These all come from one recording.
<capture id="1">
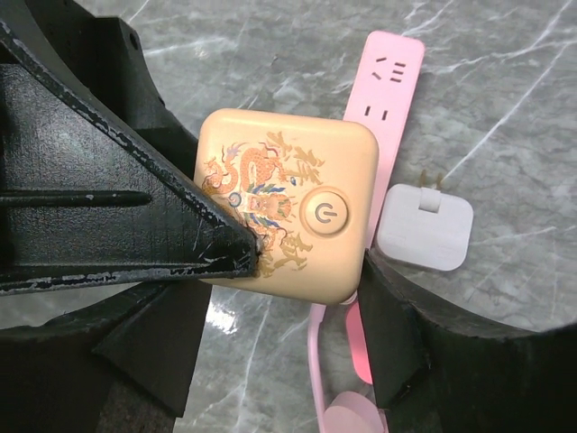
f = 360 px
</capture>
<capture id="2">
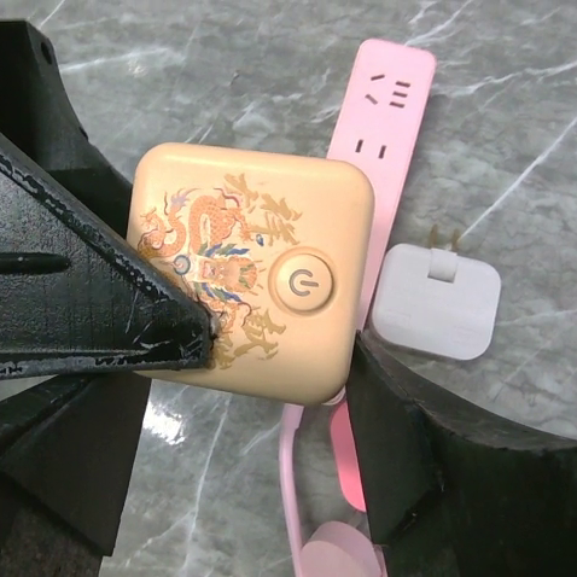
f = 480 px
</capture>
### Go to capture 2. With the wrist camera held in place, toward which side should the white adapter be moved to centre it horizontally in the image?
left

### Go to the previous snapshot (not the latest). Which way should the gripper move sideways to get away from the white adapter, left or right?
left

